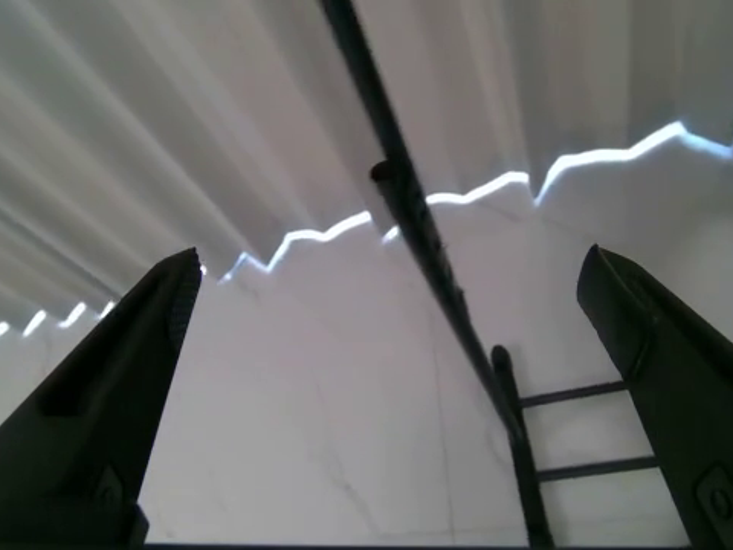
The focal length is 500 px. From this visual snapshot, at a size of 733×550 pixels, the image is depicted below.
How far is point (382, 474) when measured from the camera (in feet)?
3.38

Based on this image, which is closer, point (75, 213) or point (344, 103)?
point (344, 103)

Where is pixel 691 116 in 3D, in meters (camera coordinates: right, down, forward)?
(0.738, -0.360, 1.147)

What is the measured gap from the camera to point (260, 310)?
139.7 cm

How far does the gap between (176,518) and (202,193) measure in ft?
2.59

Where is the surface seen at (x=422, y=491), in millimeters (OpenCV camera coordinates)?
(109, 428, 983)

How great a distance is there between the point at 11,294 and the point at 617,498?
181.3 centimetres

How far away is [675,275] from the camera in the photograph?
103.7cm

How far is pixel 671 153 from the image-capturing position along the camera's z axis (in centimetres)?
118.9

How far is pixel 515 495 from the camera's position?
0.92 meters

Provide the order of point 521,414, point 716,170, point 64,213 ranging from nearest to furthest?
point 521,414
point 716,170
point 64,213

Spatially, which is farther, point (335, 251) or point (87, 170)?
point (335, 251)

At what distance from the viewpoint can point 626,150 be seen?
123.1cm

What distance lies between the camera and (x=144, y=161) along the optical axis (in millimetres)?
1193

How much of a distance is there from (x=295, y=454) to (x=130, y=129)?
0.83m

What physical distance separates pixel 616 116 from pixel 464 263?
0.49 metres

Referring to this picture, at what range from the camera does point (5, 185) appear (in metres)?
1.22

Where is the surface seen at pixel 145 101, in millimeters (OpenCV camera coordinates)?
(-485, -381, 1070)

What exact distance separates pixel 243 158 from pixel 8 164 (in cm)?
56.7

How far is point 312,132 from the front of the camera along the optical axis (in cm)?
117.1

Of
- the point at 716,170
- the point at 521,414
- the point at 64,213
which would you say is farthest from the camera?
the point at 64,213

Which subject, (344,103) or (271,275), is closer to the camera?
(344,103)

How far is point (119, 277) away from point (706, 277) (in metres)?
1.54
